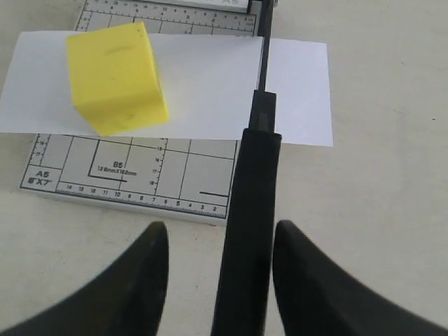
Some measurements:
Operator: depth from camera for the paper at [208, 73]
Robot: 324 mm
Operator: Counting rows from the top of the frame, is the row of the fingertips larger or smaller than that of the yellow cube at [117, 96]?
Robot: larger
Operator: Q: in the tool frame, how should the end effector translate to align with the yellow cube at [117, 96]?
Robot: left by 74 mm; up by 23 mm
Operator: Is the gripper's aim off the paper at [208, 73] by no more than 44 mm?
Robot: yep
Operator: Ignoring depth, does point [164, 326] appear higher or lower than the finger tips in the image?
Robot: lower
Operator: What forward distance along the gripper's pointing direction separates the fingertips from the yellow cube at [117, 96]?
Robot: 147 mm
